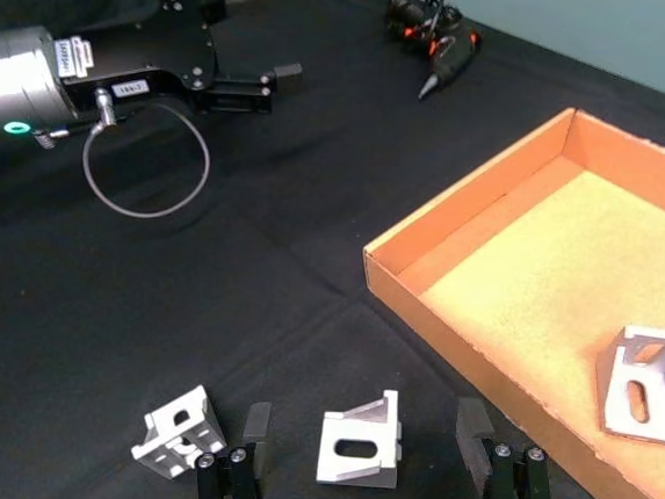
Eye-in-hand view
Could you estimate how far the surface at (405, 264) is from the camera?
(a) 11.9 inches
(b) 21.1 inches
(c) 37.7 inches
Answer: (a)
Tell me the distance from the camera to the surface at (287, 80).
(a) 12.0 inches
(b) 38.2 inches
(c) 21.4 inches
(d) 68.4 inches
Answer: (a)
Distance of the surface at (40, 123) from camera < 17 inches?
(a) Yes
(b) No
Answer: (a)
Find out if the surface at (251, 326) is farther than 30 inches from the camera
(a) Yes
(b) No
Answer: (b)
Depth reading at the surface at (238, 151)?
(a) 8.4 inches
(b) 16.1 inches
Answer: (b)
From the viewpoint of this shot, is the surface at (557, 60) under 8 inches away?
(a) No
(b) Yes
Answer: (a)
